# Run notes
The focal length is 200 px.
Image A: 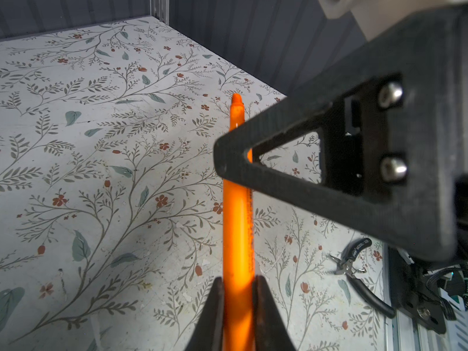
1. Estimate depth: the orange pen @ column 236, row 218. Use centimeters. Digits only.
9.0
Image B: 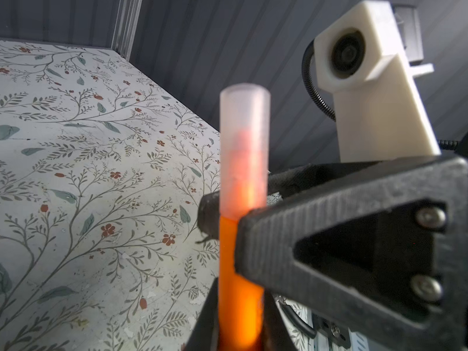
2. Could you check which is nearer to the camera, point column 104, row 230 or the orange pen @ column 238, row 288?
orange pen @ column 238, row 288
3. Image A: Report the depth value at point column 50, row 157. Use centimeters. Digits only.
25.0
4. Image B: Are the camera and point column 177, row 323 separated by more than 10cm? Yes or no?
Yes.
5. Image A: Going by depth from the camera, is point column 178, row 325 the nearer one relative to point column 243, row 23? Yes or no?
Yes.
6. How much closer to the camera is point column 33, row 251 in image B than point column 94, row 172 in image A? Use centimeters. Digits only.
5.3
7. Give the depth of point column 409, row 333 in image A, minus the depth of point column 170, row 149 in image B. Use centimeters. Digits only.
-17.4
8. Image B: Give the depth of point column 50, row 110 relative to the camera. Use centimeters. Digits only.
32.4
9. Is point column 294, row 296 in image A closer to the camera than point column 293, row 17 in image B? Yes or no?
Yes.
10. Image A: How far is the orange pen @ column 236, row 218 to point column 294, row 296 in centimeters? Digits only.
19.7
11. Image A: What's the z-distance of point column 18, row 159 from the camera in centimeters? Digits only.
23.8
